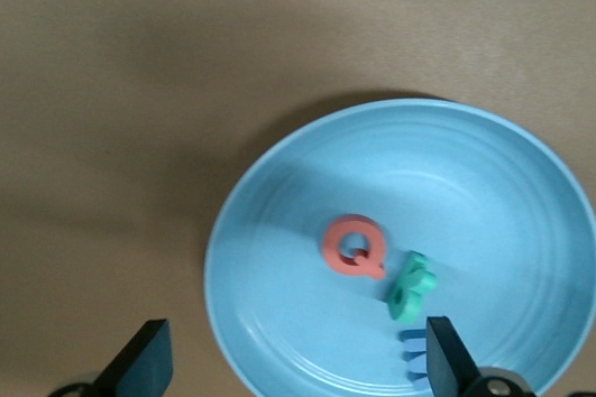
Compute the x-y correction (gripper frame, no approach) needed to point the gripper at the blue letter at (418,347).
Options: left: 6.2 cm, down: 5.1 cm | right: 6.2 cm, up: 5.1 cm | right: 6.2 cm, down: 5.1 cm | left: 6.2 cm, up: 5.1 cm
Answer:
right: 6.2 cm, down: 5.1 cm
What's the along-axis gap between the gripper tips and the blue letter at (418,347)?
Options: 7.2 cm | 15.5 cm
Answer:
7.2 cm
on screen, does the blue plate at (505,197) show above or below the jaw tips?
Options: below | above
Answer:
above
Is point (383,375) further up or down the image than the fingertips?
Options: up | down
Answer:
down
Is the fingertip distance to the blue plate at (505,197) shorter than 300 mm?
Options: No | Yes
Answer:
Yes
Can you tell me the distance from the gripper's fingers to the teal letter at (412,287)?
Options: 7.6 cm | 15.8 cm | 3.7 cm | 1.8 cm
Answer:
7.6 cm
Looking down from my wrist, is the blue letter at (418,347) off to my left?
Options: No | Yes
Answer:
No
